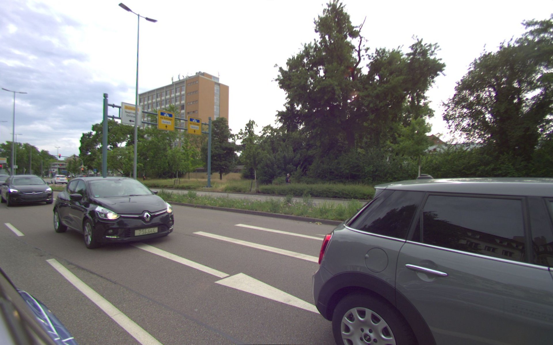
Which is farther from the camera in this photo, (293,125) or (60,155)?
(60,155)

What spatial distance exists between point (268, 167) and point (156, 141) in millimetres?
28862

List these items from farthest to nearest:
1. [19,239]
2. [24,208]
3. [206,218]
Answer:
1. [24,208]
2. [206,218]
3. [19,239]

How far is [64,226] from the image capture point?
6701mm

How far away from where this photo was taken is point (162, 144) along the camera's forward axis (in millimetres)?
59047

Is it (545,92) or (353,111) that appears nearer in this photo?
(545,92)

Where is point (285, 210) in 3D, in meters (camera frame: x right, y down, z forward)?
(0.49, 1.35, 10.35)

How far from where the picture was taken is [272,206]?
10434 millimetres

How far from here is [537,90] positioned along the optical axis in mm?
22697

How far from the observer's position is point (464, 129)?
20985 mm

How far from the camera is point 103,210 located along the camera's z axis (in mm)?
5912

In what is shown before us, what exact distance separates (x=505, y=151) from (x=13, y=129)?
5483 centimetres

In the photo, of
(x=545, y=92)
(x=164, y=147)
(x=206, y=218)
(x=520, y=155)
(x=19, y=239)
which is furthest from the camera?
(x=164, y=147)

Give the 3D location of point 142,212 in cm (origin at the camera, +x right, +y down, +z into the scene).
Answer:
(-275, 85, 610)

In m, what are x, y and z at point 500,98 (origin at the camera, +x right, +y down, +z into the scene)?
(15.62, -4.89, 19.67)

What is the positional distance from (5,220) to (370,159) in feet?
79.4

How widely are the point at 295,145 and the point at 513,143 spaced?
26893 millimetres

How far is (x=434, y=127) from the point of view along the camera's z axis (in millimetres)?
17186

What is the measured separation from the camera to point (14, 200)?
13.8m

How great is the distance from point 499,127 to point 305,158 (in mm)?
23696

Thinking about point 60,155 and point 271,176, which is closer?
point 271,176

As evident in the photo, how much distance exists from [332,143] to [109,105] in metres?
28.8

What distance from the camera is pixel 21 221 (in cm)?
944
